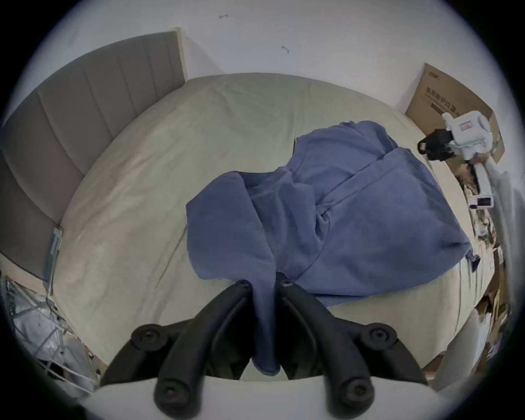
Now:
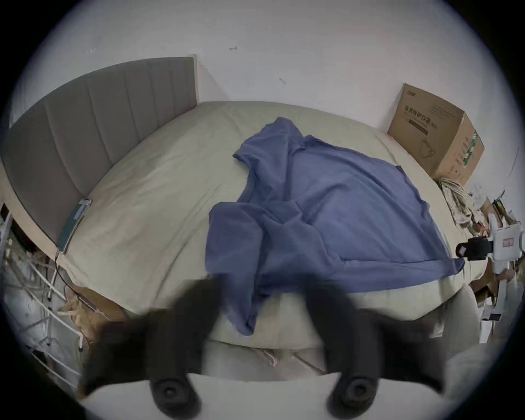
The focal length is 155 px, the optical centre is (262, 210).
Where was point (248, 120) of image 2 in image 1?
[243, 96]
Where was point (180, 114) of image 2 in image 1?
[164, 96]
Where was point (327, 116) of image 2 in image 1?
[341, 91]
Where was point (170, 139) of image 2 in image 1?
[143, 132]
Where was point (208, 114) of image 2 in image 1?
[194, 93]
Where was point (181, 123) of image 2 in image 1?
[161, 108]
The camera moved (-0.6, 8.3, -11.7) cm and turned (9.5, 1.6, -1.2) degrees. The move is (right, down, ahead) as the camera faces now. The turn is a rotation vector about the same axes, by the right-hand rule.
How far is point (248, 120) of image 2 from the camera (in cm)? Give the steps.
Same point in image 1: (243, 96)
Lens distortion: too large to triangulate
Depth ≈ 57.0 cm
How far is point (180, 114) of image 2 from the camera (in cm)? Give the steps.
Same point in image 1: (164, 96)
Lens distortion: too large to triangulate
Depth ≈ 69.1 cm
